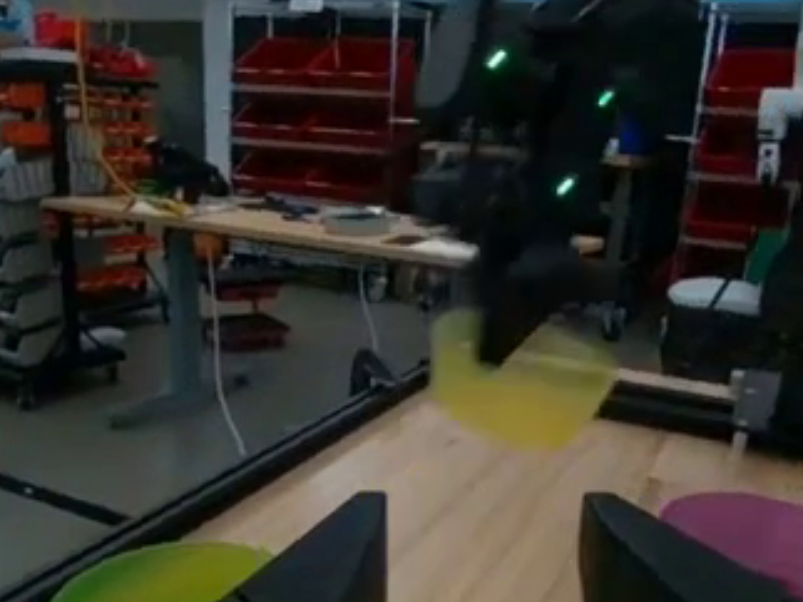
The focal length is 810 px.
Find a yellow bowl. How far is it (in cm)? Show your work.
Location: (528, 401)
Edge pixels: (433, 366), (603, 400)
Size in the image = √((603 - 433)² + (400 - 366)²) = 173 px
Real size ≈ 12.2 cm
Distance = focal length × real size / size in the image = 810 × 12.2 / 173 = 57.1 cm
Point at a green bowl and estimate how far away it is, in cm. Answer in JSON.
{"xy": [152, 588], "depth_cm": 41.2}
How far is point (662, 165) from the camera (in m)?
3.850
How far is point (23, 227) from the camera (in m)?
3.093
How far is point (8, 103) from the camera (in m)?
2.933
